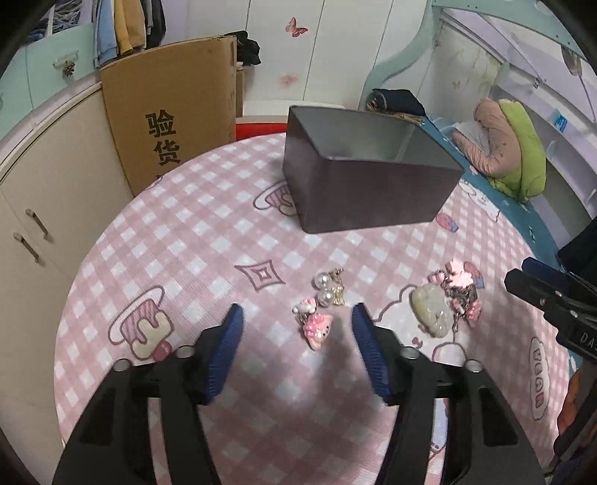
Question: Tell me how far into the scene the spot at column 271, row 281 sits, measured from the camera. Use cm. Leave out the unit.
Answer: 15.2

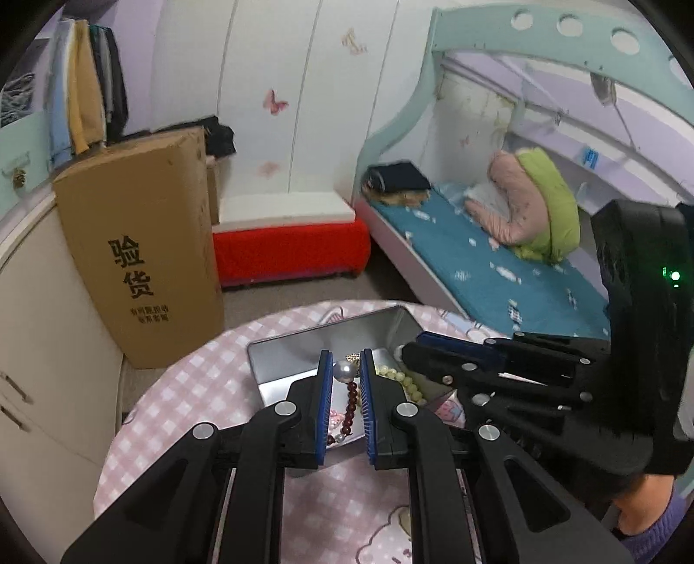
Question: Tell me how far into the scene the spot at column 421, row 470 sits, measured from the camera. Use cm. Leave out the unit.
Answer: 5.0

